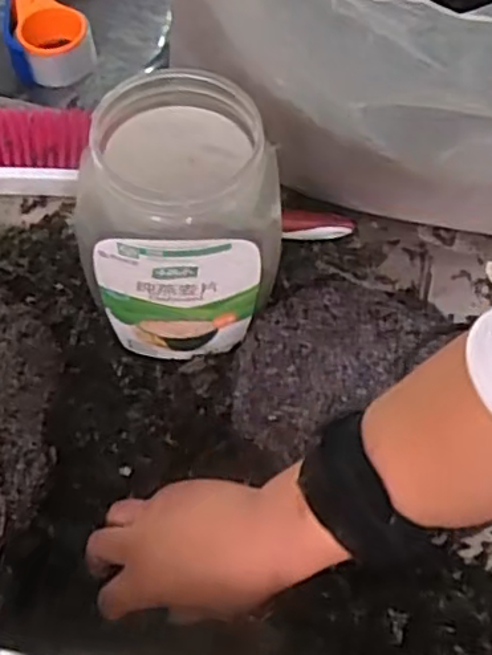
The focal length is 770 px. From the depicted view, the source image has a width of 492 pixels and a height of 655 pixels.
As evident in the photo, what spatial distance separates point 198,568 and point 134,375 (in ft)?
0.651

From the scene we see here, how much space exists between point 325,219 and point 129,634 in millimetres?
376

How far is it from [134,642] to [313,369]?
0.728ft

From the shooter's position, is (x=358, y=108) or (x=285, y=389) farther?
(x=285, y=389)

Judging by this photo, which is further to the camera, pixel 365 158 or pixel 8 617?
pixel 365 158

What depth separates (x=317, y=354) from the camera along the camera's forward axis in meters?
0.588

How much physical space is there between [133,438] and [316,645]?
0.188 m

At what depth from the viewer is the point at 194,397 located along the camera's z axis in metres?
0.598

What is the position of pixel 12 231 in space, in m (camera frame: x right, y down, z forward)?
(-0.207, -0.086, 0.666)

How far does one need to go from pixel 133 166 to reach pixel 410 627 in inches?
14.82

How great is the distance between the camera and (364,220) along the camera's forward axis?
2.347 feet

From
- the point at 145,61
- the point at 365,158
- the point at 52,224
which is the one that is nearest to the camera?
the point at 365,158

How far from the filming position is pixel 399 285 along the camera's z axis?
693 mm

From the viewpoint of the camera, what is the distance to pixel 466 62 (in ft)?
1.462

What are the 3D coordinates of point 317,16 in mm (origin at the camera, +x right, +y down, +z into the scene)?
(46, -197, 468)

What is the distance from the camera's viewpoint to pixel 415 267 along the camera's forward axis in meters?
0.704

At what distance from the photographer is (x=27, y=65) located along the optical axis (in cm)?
88.2

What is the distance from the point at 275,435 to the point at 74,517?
15.4 centimetres

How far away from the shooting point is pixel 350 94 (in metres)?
0.507

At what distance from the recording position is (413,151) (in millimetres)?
538

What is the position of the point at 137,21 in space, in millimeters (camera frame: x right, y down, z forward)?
(-141, -397, 955)

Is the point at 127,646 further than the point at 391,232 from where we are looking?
No

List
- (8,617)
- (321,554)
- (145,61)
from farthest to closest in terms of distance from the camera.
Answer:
1. (145,61)
2. (8,617)
3. (321,554)
